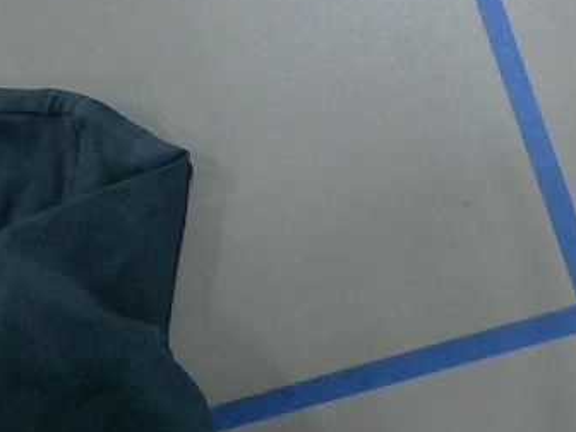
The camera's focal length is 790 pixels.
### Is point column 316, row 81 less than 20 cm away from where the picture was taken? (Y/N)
N

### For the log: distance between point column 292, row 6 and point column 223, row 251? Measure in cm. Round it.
11 cm

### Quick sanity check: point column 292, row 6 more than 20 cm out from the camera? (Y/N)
Y

